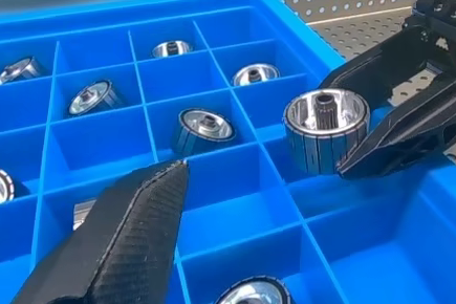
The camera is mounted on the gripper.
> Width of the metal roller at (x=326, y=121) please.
about 32 mm
